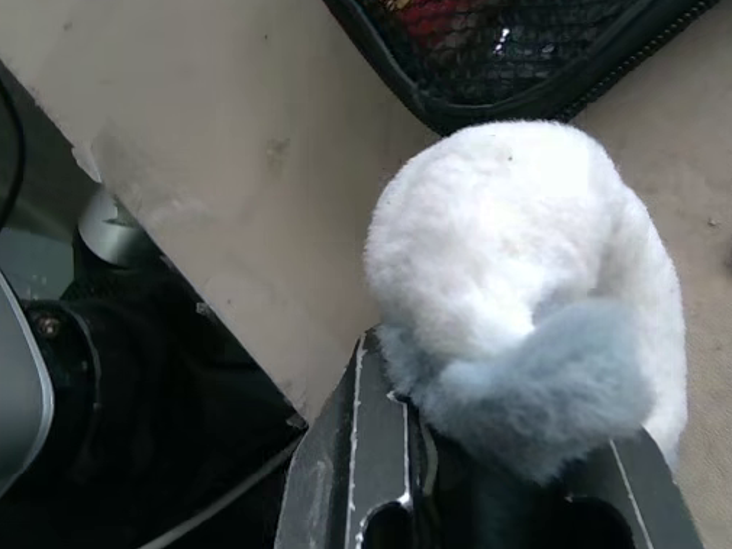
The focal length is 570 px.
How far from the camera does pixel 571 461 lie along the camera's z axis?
0.201ft

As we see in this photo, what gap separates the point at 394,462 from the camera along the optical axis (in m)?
0.06

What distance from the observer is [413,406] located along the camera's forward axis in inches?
2.73

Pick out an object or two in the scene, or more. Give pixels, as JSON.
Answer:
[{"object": "mesh pocket", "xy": [518, 3]}]

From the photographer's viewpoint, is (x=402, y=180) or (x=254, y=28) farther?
(x=254, y=28)

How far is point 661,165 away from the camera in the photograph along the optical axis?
0.12m

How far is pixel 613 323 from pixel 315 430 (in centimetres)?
3.7

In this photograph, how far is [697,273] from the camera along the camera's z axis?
4.69 inches

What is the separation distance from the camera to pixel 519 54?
134mm

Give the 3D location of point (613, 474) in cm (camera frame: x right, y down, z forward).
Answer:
(2.7, 2.2, 6.0)

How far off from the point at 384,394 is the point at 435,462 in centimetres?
1.0

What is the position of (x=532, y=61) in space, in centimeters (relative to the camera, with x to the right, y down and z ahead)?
(4.0, -5.1, 13.3)

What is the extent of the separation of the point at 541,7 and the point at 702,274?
2.83 inches

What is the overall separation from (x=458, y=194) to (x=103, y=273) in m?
0.33

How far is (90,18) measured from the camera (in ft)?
0.74

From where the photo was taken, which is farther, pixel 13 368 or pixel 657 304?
pixel 13 368

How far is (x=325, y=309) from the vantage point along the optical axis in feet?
0.54

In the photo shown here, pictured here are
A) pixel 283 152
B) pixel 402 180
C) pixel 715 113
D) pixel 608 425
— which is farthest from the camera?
pixel 283 152
